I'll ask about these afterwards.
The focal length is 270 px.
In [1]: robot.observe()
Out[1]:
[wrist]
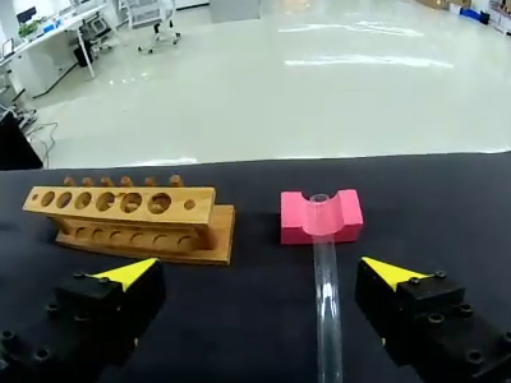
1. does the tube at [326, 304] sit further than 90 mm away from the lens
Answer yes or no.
Yes.
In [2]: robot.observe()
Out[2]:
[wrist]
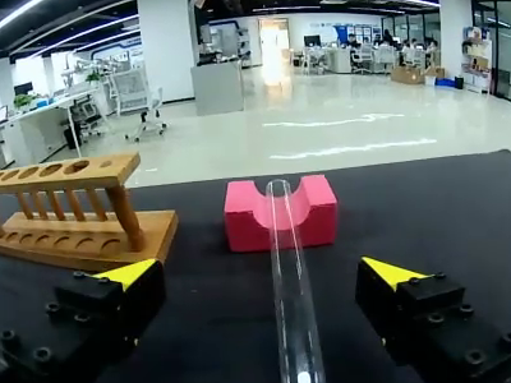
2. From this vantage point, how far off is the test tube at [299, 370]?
I'd say 113 mm.
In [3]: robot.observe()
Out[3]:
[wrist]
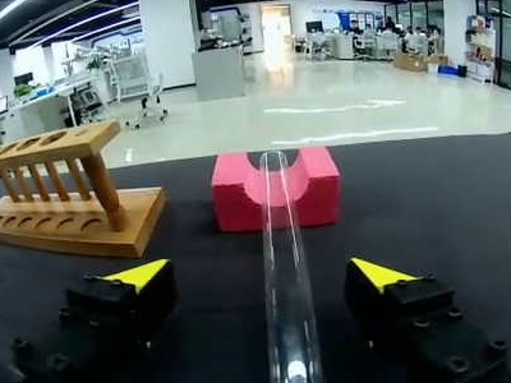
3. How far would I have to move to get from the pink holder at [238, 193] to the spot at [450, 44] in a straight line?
I get 6544 mm.
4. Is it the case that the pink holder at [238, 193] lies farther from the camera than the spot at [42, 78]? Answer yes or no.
No.
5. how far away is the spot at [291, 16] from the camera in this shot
Somewhere near 4995 mm.
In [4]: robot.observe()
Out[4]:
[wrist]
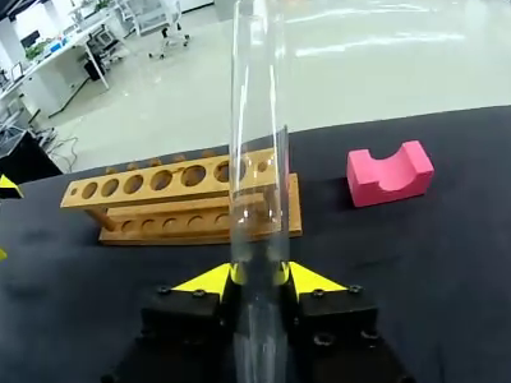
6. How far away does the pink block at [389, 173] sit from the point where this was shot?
239 mm or so.
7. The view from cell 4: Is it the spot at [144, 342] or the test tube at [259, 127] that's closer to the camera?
I'd say the spot at [144, 342].
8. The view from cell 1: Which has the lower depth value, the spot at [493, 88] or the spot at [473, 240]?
The spot at [473, 240] is closest.
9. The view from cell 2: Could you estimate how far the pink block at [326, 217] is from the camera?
About 187 mm.
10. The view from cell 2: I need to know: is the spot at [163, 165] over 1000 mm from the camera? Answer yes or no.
Yes.
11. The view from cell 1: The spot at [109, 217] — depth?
It's 214 mm away.
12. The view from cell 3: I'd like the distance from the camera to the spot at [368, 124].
It's 2476 mm away.
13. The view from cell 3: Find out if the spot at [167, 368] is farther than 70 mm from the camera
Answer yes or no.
Yes.
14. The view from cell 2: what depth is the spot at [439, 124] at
Looks like 2722 mm.
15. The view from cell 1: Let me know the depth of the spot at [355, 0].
Around 3569 mm.
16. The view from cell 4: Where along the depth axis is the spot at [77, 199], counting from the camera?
232 mm or so.
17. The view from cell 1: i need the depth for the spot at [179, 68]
Around 2351 mm.
